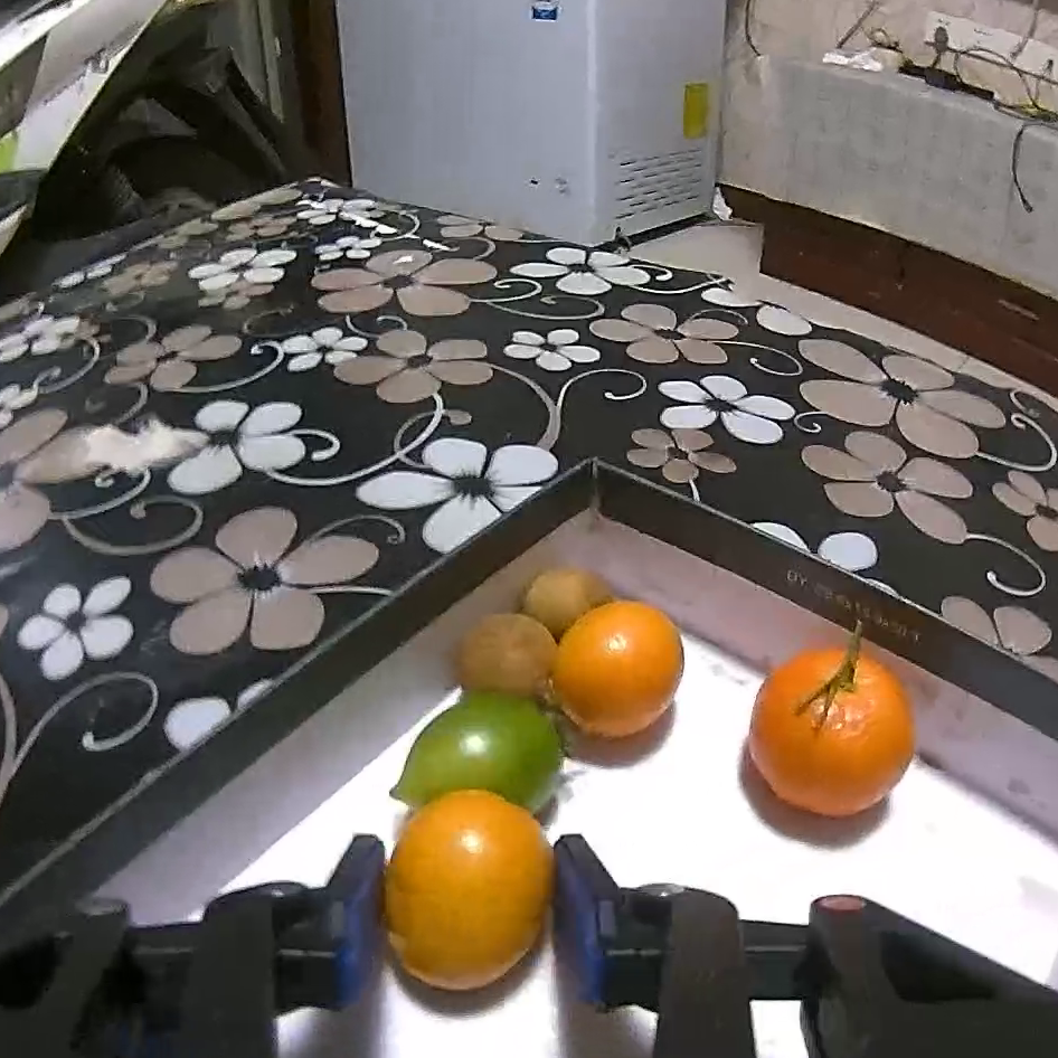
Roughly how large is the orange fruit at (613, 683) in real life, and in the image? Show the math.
True size ~ 3.3 cm
Endpoints: (599, 735), (636, 601)
Size in the image = sqrt((636 - 599)**2 + (735 - 601)**2) = 139 px
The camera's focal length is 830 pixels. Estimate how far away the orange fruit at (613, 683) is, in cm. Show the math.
Distance from the camera = focal length * true size / size in the image = 830 * 3.3 / 139 = 19.7 cm
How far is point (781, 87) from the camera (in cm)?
128.9
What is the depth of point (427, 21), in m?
1.511
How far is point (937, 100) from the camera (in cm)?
108.6
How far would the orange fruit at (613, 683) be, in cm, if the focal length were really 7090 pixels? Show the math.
Distance from the camera = focal length * true size / size in the image = 7090 * 3.3 / 139 = 168.3 cm
